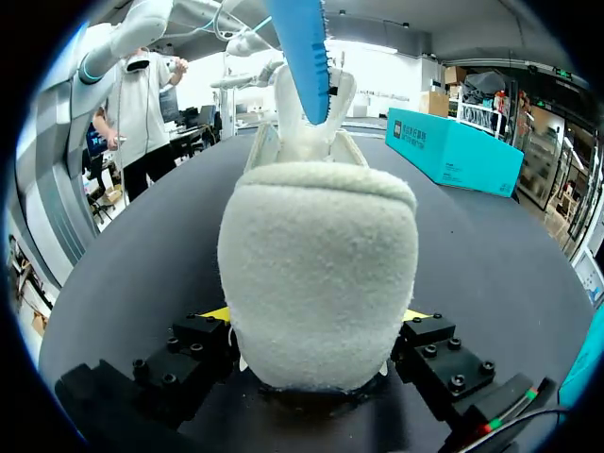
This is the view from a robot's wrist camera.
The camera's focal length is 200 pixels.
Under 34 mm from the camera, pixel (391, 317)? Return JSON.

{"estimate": false}

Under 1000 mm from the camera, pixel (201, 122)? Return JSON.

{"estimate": false}

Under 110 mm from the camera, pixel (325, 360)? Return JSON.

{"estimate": true}

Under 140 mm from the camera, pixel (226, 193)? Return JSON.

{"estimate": false}

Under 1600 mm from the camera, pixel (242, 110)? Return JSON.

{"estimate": false}

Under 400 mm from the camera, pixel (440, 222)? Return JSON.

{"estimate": true}

